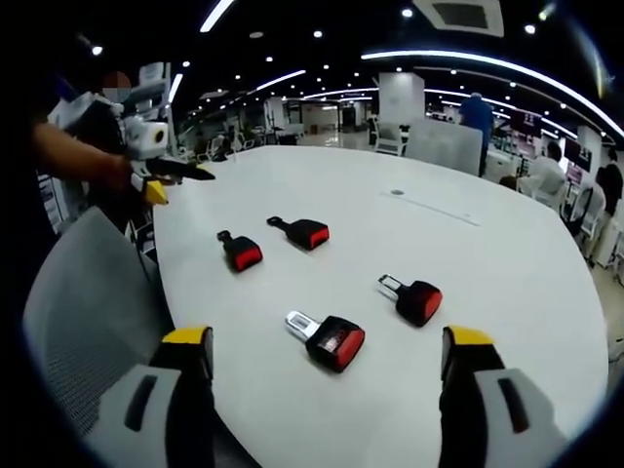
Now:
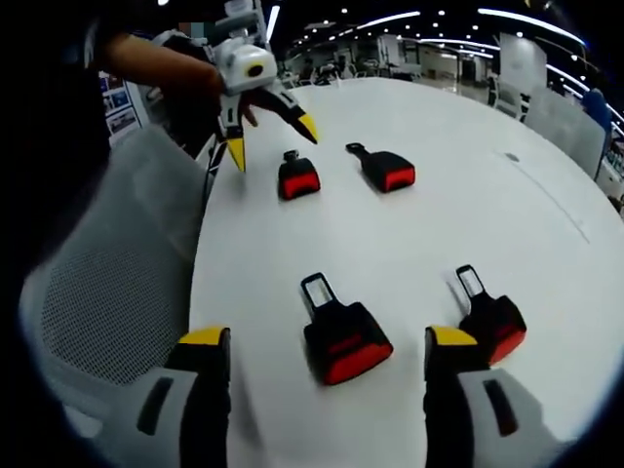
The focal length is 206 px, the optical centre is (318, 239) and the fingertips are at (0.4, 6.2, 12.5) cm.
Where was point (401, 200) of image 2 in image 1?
[325, 252]
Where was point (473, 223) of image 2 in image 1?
[378, 250]
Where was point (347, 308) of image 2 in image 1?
[325, 321]
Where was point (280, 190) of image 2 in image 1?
[232, 265]
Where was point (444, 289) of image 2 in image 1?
[374, 294]
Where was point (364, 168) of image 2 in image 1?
[288, 235]
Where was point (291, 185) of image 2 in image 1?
[241, 259]
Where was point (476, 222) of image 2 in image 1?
[380, 249]
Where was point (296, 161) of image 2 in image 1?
[235, 240]
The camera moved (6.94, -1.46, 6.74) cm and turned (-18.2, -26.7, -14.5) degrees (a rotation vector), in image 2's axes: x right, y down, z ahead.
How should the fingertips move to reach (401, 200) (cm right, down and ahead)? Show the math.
In image 1: (325, 252)
Lens distortion: too large to triangulate
Depth by eye ≈ 22.6 cm
Right of the camera ≈ 9.7 cm
Down from the camera ≈ -4.6 cm
From the fingertips = (right, down, depth) − fingertips = (9.7, -4.6, 22.6) − (0.4, 6.2, 12.5) = (9.3, -10.8, 10.1) cm
Would closing now pinch that exact spot? no
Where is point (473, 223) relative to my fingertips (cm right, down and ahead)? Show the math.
In image 1: (378, 250)
Lens distortion: too large to triangulate
Depth by eye ≈ 18.4 cm
Right of the camera ≈ 17.4 cm
Down from the camera ≈ -1.7 cm
From the fingertips = (right, down, depth) − fingertips = (17.4, -1.7, 18.4) − (0.4, 6.2, 12.5) = (17.0, -7.9, 5.9) cm
Would closing now pinch that exact spot? no
